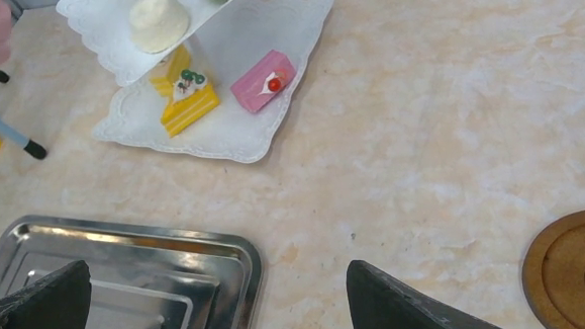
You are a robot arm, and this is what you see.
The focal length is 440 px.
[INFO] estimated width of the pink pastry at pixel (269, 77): 1.6 inches
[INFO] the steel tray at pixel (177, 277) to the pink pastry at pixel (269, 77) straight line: 9.0 inches
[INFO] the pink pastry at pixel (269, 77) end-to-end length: 2.7 inches
